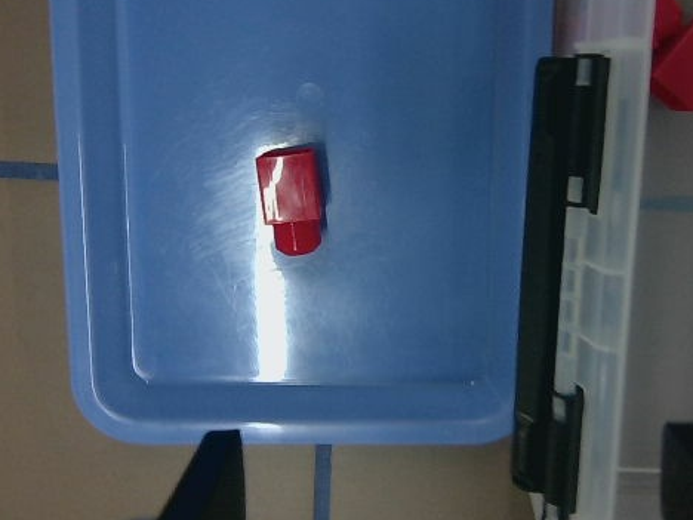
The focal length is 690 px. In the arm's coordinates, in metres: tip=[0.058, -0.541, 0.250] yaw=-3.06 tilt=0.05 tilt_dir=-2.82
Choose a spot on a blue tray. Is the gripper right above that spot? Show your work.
Blue tray: at (154, 326)
Going straight down, the gripper lands at: (400, 249)
Offset right in the image ≈ -0.146 m
Offset up in the image ≈ -0.043 m
Image right, in the arm's axes = (cos(yaw), sin(yaw)) = (cos(-3.06), sin(-3.06)) = (-0.997, -0.082)
Image up, in the arm's axes = (-sin(yaw), cos(yaw)) = (0.082, -0.997)
Move = offset right * image right + offset up * image up = -0.146 * (-0.997, -0.082) + (-0.043) * (0.082, -0.997) = (0.142, 0.055) m
New position = tip + move = (0.058, -0.541) + (0.142, 0.055) = (0.200, -0.486) m
Length of the move = sqrt(0.142^2 + 0.055^2) = 0.152 m
Lined up (within 0.02 m)? 0.152 >= 0.02, so no
